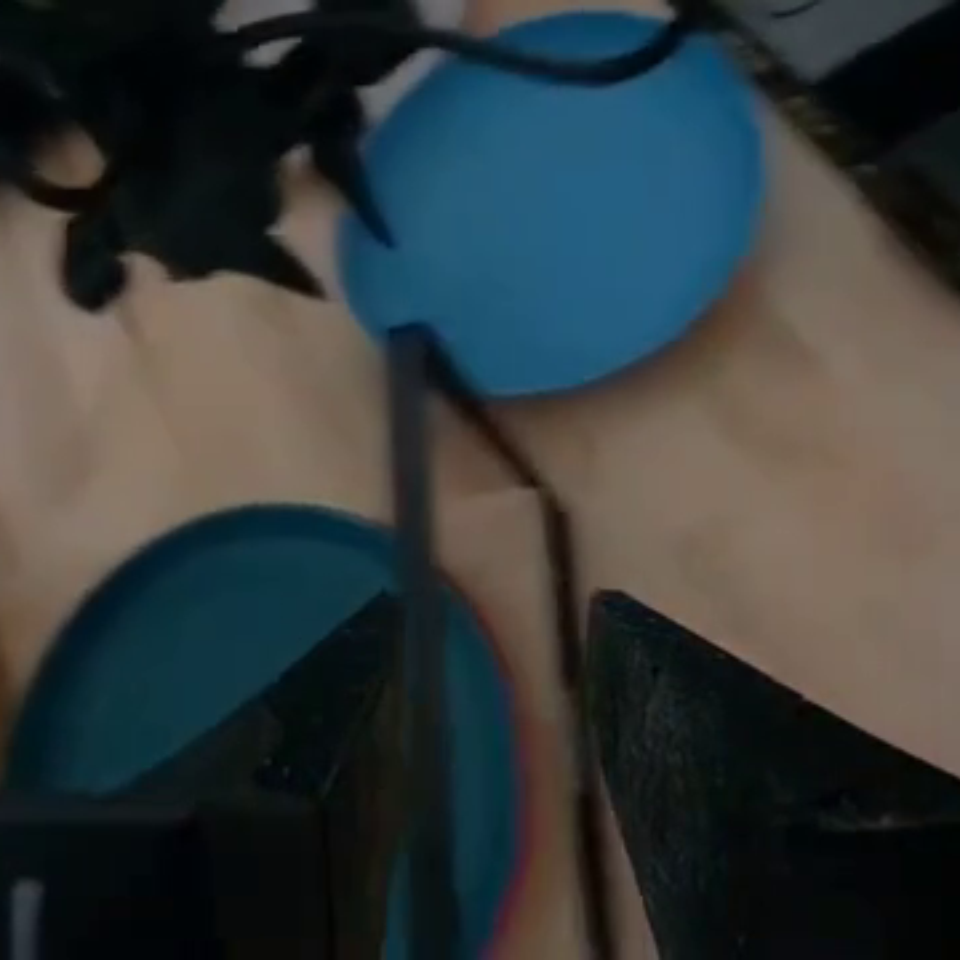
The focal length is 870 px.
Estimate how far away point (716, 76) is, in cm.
38.7
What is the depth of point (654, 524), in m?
0.361
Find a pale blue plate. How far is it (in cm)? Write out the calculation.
Location: (569, 196)
Edge pixels: (340, 241), (759, 200)
Size in the image = √((759 - 340)² + (241 - 200)²) = 421 px
Physical size ≈ 19.5 cm
Distance = focal length × physical size / size in the image = 870 × 19.5 / 421 = 40.3 cm
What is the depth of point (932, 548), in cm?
32.1
